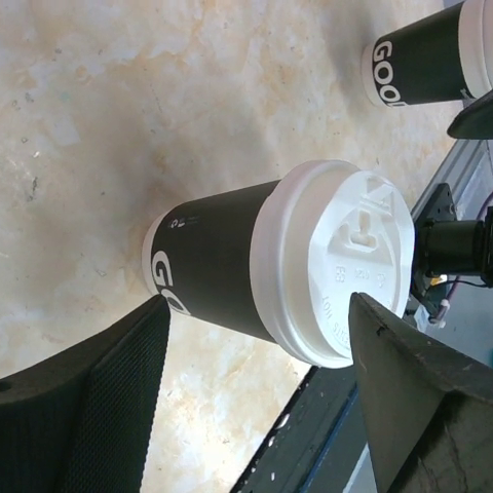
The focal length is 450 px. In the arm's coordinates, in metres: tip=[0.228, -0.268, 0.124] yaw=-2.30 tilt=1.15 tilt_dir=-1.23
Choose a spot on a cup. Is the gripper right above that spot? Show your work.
Cup: pixel (227, 263)
Where the gripper would land: (97, 293)
Offset right in the picture ≈ 0.016 m
Offset up in the picture ≈ 0.014 m
Picture right, in the arm's axes = (cos(yaw), sin(yaw)) = (cos(-2.30), sin(-2.30)) = (-0.666, -0.746)
Picture up, in the arm's axes = (-sin(yaw), cos(yaw)) = (0.746, -0.666)
Move = offset right × picture right + offset up × picture up = 0.016 × (-0.666, -0.746) + 0.014 × (0.746, -0.666) = (0.000, -0.021) m
New position = tip + move = (0.228, -0.268) + (0.000, -0.021) = (0.228, -0.289) m
Distance to move = √(0.000² + (-0.021)²) = 0.021 m
Lined up (within 0.02 m)? 0.021 ≥ 0.02, so no
